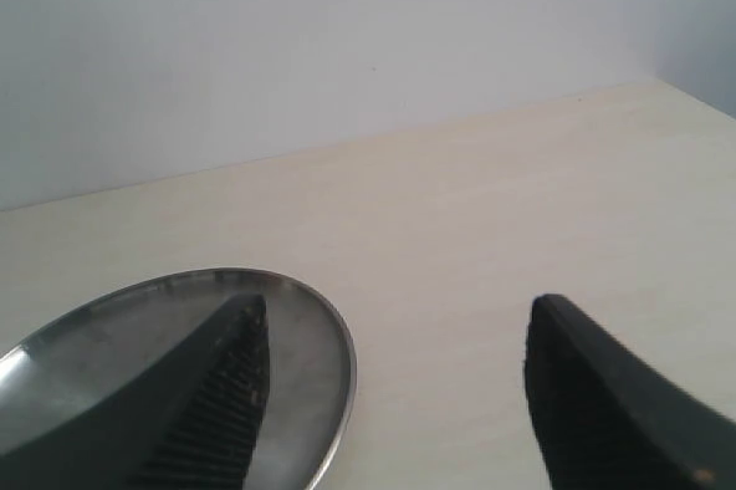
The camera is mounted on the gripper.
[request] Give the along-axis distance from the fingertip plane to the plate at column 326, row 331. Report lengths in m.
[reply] 0.250 m more.
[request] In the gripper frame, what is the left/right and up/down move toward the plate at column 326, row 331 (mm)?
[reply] It's 46 mm to the left and 176 mm down in the gripper's frame.
